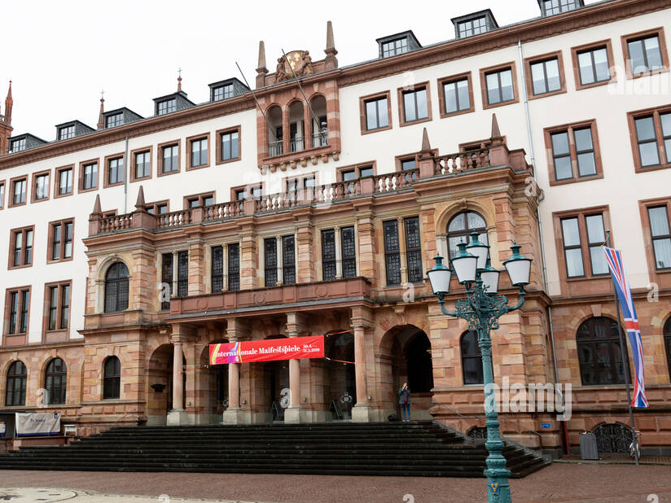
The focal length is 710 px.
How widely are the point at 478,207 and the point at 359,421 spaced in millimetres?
10370

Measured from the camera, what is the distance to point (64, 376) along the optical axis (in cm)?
4337

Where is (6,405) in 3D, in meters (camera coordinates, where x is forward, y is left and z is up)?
(45.12, 21.18, -9.96)

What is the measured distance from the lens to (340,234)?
3490cm

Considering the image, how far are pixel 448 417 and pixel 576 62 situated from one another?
57.6 ft

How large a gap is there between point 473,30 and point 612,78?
307 inches

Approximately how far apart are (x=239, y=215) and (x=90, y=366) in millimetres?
11987

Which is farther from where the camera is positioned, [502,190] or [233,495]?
[502,190]

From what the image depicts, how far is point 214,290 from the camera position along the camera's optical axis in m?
37.7

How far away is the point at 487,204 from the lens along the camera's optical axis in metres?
30.7

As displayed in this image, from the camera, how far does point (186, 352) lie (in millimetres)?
36375

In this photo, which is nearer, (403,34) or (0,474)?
(0,474)

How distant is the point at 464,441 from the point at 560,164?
46.4 feet

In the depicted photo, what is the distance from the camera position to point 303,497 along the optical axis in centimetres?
1873

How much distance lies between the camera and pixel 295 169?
38988 millimetres

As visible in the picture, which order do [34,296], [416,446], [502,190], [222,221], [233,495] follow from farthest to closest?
[34,296]
[222,221]
[502,190]
[416,446]
[233,495]

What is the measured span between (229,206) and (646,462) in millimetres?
22633

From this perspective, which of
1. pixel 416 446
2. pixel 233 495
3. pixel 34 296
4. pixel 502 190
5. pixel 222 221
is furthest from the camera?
pixel 34 296

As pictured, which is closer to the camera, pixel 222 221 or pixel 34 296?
pixel 222 221

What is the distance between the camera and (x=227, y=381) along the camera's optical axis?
1528 inches

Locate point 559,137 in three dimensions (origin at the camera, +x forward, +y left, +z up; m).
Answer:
(33.73, -10.36, 5.28)

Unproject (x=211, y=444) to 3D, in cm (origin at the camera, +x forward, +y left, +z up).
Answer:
(2972, 518, -803)

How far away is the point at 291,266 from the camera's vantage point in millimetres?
36172
